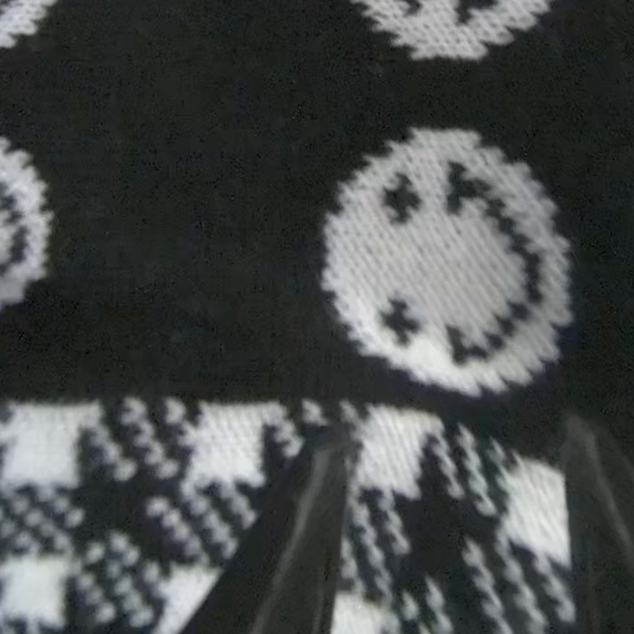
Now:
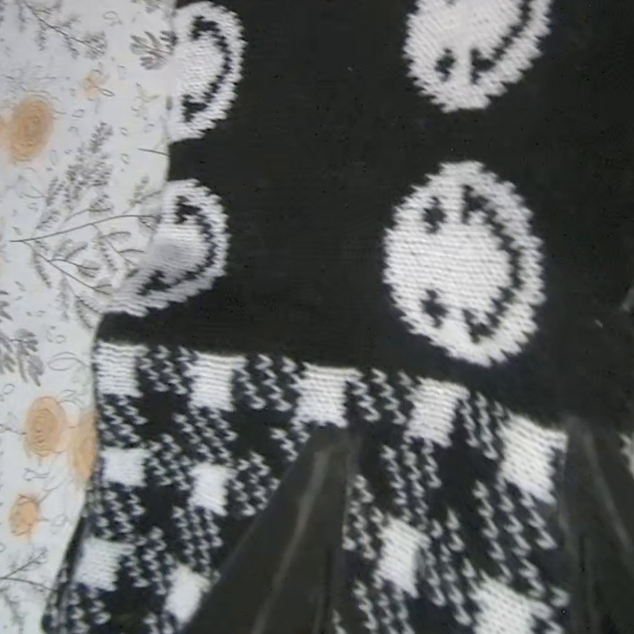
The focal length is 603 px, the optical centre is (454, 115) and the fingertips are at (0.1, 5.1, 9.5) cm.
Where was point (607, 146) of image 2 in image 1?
out of view
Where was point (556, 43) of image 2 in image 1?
out of view
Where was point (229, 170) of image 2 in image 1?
[47, 116]
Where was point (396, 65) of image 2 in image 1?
out of view
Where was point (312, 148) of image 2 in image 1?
[197, 91]
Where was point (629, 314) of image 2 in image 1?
out of view
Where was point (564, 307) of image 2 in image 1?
[599, 328]
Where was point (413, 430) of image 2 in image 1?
[363, 477]
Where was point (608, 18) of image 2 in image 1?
out of view
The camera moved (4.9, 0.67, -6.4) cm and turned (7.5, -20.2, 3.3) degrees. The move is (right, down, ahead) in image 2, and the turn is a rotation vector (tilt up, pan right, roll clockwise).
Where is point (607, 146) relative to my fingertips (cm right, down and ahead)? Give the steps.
In image 1: out of view, so can't triangulate
Depth ≈ 18.9 cm
Right of the camera = (x - centre x) × depth / focal length = (607 - 454) × 18.9 / 603 = 4.8 cm
Down from the camera = (y - centre y) × depth / focal length = (146 - 115) × 18.9 / 603 = 1.0 cm
From the fingertips = (right, down, depth) - fingertips = (4.8, 1.0, 18.9) - (0.1, 5.1, 9.5) = (4.7, -4.1, 9.4) cm
Between the fingers? no
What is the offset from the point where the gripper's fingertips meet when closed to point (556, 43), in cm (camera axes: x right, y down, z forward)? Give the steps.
In image 1: out of view, so can't triangulate
Depth ≈ 20.0 cm
Right of the camera ≈ 3.4 cm
Down from the camera ≈ -2.2 cm
From the fingertips = (right, down, depth) - fingertips = (3.4, -2.2, 20.0) - (0.1, 5.1, 9.5) = (3.3, -7.3, 10.5) cm
Between the fingers? no
